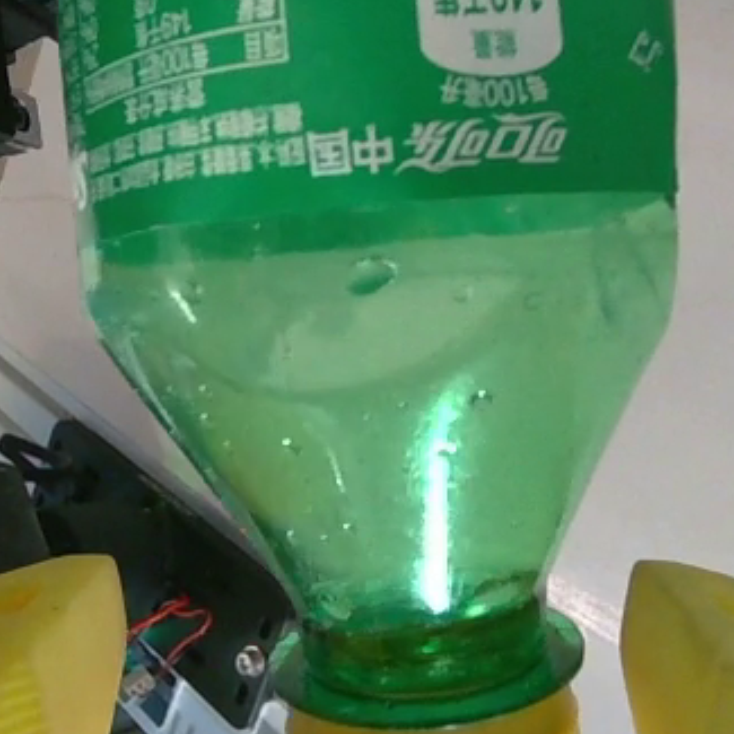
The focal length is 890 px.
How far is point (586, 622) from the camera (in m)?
0.32
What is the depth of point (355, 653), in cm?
8.4
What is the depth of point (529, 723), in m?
0.08
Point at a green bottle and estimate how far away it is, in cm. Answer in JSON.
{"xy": [367, 193], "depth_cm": 6.9}
